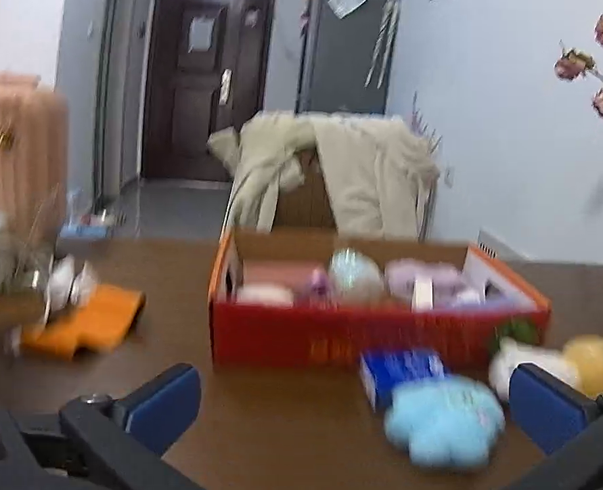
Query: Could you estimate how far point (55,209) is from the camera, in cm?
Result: Depth: 64.7 cm.
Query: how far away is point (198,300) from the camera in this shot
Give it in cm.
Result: 58.7 cm.
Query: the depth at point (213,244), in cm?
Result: Somewhere near 79.5 cm.
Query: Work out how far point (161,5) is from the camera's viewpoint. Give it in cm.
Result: I'd say 434.3 cm.
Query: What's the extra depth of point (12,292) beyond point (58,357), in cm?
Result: My estimate is 11.2 cm.
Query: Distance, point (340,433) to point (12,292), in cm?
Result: ~42.4 cm
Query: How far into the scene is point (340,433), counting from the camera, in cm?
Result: That's 37.0 cm.
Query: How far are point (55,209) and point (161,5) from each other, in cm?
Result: Somewhere around 444.1 cm.
